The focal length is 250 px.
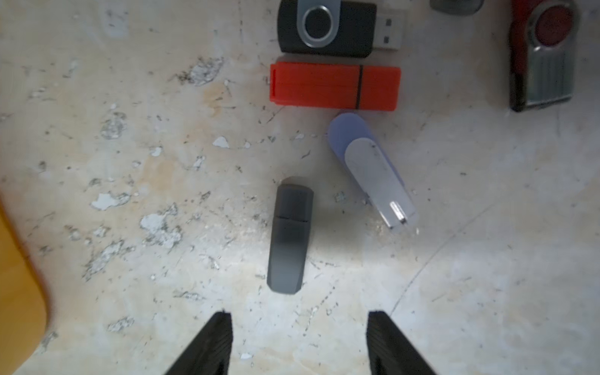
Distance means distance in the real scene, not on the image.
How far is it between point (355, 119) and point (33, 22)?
0.155 meters

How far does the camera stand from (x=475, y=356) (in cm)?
14.9

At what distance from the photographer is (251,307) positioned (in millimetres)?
146

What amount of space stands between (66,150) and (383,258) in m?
0.174

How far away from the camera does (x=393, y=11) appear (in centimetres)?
10.8

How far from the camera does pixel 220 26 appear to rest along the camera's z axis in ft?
0.360

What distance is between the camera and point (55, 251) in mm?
141

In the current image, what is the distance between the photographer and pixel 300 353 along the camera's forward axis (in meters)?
0.153

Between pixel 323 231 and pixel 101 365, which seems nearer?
pixel 323 231

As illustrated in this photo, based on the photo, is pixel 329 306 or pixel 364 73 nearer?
pixel 364 73

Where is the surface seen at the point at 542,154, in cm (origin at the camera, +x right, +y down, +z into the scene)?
(10.9, -1.4, 12.1)

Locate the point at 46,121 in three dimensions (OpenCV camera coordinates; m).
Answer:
(-0.129, -0.032, 0.122)

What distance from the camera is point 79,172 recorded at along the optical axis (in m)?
0.128

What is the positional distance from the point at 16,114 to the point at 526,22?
0.762 feet

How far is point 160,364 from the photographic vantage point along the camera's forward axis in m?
0.159

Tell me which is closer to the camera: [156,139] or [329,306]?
[156,139]

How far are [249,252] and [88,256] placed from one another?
0.313 feet

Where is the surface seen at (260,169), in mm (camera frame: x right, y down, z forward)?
(-20, -8, 126)

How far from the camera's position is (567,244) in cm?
13.1

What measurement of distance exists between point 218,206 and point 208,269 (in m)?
0.036

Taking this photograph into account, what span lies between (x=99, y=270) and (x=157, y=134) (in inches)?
3.41
